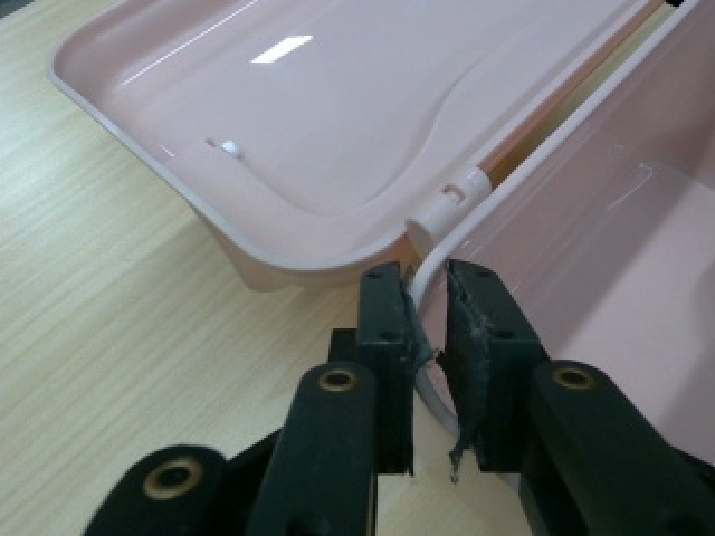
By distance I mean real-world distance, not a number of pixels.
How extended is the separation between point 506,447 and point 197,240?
0.705 ft

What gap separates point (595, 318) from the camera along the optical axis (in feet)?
0.720

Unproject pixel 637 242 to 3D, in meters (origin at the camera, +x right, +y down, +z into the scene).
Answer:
(0.141, -0.013, 0.234)

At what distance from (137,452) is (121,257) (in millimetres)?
98

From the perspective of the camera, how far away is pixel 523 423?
2.87 inches

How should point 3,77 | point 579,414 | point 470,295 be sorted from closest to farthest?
point 579,414, point 470,295, point 3,77

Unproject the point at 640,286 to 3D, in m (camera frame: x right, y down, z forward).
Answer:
(0.136, 0.009, 0.224)

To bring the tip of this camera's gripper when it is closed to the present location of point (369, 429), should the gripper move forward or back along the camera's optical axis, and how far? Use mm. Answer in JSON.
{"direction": "back", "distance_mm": 54}

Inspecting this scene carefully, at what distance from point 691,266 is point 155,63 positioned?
25.5 cm

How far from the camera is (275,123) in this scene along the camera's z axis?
6.81 inches

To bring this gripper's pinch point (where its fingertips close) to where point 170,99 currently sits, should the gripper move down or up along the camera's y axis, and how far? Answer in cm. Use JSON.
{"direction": "up", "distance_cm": 7.0}

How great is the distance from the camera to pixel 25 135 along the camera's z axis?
299 mm

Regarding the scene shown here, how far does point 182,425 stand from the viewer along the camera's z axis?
21.5 centimetres

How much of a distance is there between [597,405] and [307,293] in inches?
7.32

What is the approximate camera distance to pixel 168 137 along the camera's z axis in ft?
0.566

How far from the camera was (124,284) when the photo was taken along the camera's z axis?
24.8cm

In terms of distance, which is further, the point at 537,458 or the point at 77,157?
the point at 77,157

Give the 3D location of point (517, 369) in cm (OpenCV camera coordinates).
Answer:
(2.4, 1.5, 7.2)

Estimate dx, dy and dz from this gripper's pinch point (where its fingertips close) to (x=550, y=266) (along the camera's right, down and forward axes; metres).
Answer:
(0.077, -0.008, 0.117)

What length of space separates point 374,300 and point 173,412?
0.165 m

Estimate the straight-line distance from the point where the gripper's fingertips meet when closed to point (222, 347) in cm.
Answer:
14.4

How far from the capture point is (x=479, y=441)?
3.03 inches

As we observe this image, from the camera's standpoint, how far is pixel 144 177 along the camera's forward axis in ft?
0.911

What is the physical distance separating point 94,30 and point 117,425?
0.521 feet

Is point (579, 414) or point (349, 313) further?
point (349, 313)

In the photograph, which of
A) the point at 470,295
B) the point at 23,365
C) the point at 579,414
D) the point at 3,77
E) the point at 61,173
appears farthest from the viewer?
the point at 3,77

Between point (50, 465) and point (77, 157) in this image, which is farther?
point (77, 157)
